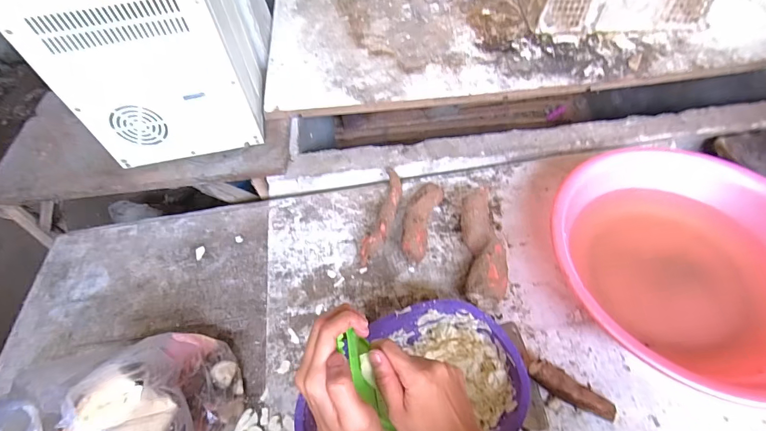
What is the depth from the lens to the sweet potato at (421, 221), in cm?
71.6
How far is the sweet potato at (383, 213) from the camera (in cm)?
73.3
